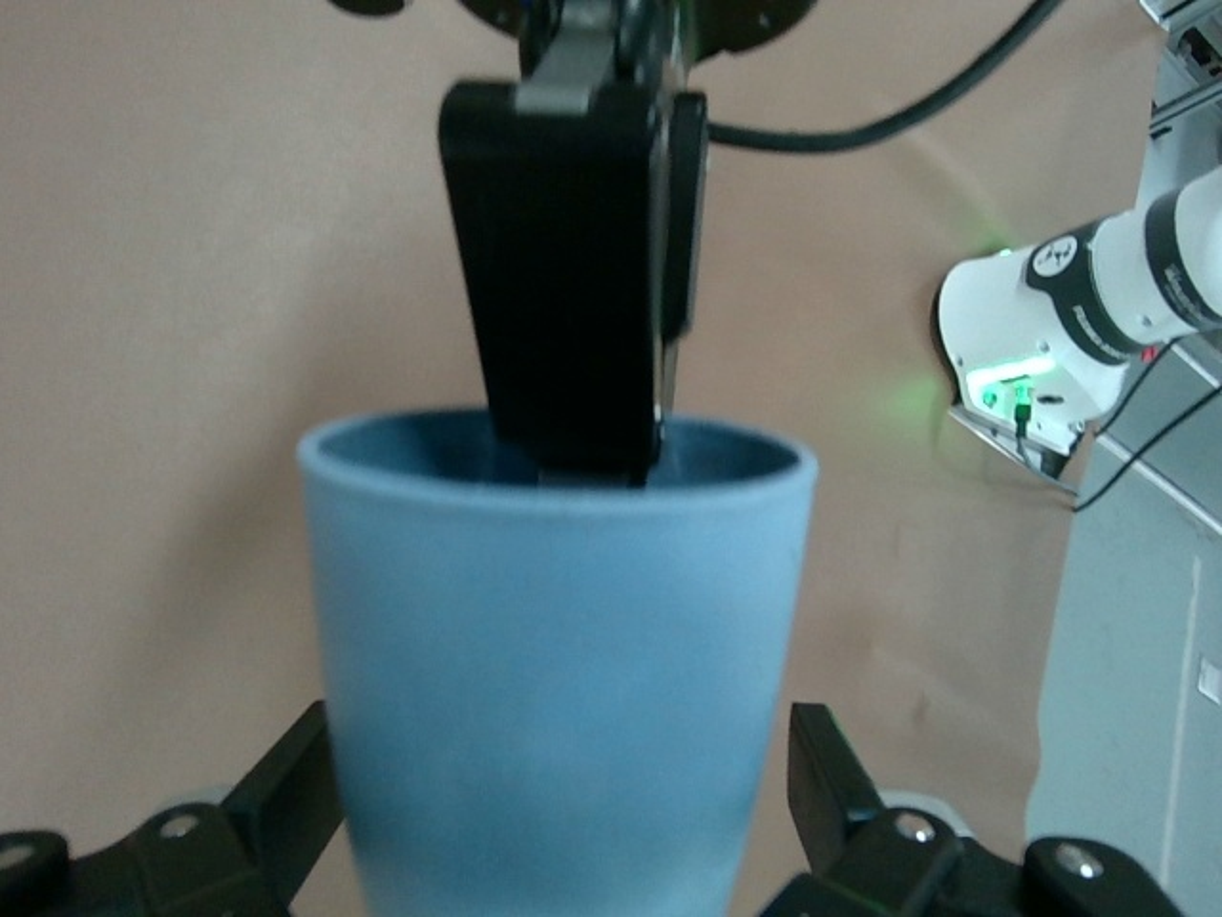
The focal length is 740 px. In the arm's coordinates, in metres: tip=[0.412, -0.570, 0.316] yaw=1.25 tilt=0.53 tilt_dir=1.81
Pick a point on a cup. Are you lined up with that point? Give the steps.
Cup: pixel (554, 660)
Spot straight below the gripper: (570, 746)
Gap right in the picture: about -0.026 m
Gap up in the picture: about 0.024 m
Picture right, in the arm's axes = (cos(yaw), sin(yaw)) = (cos(1.25), sin(1.25)) = (0.315, 0.949)
Picture up, in the arm's axes = (-sin(yaw), cos(yaw)) = (-0.949, 0.315)
Move = gap right * picture right + gap up * picture up = -0.026 * (0.315, 0.949) + 0.024 * (-0.949, 0.315) = (-0.031, -0.017) m
Target = tip + move = (0.412, -0.570) + (-0.031, -0.017) = (0.381, -0.587) m
Distance to move = sqrt((-0.031)^2 + (-0.017)^2) = 0.035 m
Lined up (within 0.02 m)? 0.035 >= 0.02, so no
